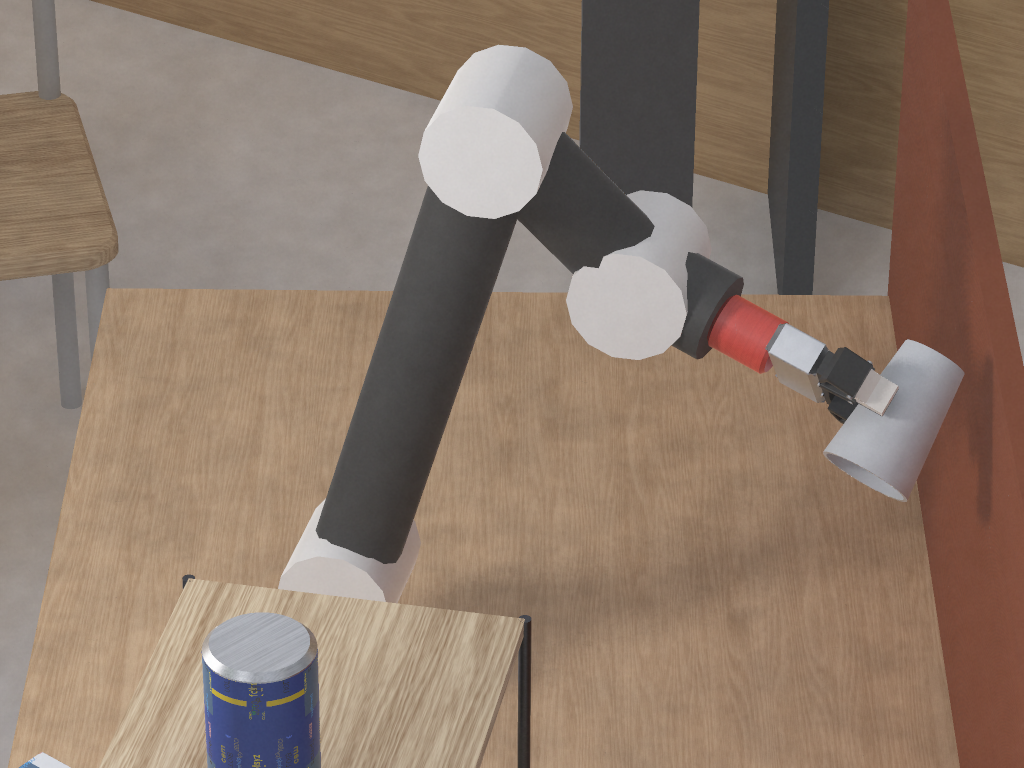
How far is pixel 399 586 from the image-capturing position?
2834 mm

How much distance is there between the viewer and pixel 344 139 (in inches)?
214.10

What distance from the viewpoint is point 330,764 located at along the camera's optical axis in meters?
2.175

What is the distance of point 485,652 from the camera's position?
7.451 ft

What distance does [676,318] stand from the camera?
2673 mm

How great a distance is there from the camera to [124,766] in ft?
7.126

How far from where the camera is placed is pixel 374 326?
3409mm

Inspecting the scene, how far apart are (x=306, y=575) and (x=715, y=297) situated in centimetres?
39.9

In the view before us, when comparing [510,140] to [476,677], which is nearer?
[476,677]

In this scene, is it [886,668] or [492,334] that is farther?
[492,334]

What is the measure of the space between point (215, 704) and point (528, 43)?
341.1 centimetres

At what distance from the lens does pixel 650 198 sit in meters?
2.726

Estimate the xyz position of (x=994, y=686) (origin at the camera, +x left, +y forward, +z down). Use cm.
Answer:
(-35.1, 264.0, 22.0)

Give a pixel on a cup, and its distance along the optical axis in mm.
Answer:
(903, 425), 2630 mm

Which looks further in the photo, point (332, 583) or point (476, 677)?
point (332, 583)

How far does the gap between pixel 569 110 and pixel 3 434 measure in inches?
88.07

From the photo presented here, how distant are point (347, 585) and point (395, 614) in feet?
1.644

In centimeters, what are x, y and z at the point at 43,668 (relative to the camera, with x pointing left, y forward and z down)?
(38.1, 295.2, 23.1)
